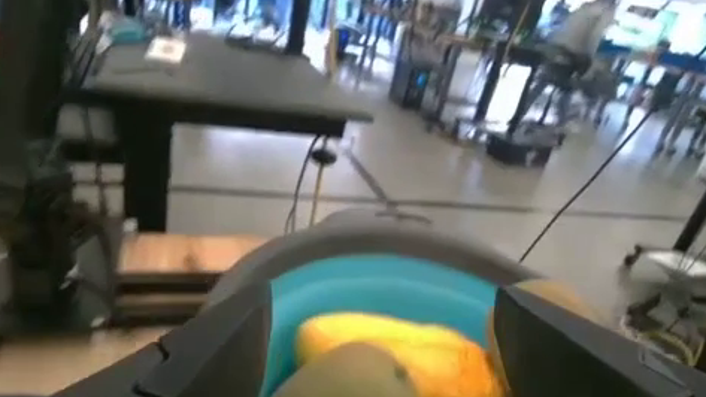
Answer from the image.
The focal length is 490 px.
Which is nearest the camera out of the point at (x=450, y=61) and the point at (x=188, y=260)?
The point at (x=188, y=260).

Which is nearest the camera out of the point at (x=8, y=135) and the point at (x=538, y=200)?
The point at (x=8, y=135).

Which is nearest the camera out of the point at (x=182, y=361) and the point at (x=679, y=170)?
The point at (x=182, y=361).

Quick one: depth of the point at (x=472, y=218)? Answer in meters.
3.05 metres.

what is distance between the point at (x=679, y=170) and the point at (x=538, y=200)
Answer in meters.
2.76 metres.

